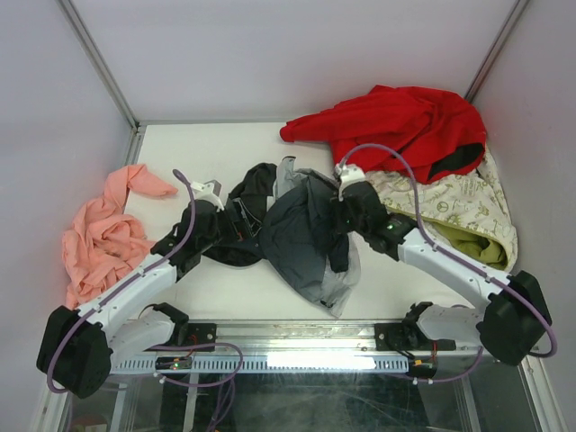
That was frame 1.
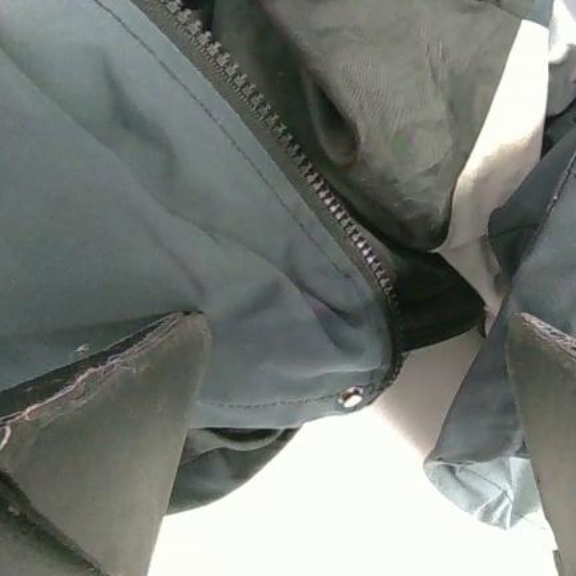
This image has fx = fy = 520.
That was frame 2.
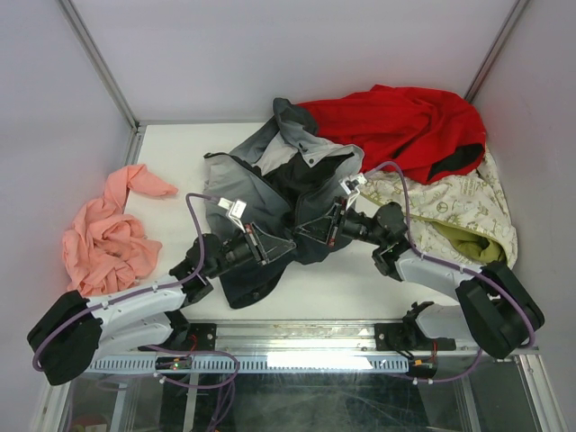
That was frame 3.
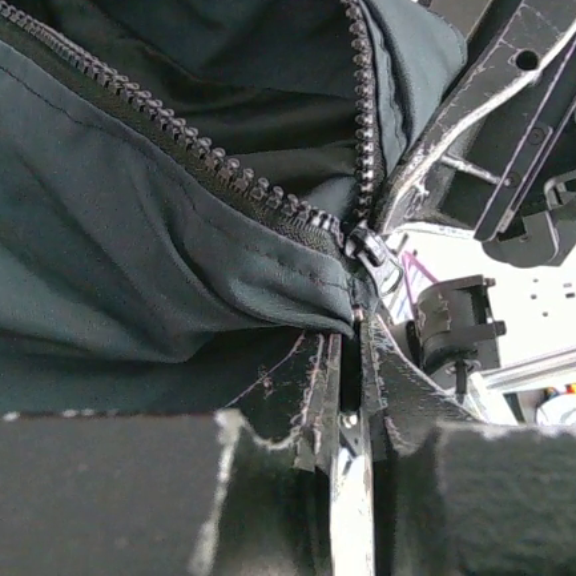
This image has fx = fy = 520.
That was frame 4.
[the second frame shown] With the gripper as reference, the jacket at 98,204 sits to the left.
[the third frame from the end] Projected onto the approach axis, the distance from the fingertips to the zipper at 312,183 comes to 19 mm.
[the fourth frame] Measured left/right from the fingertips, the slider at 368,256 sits 4 mm to the right.
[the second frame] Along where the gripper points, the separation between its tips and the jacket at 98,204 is 10 mm.
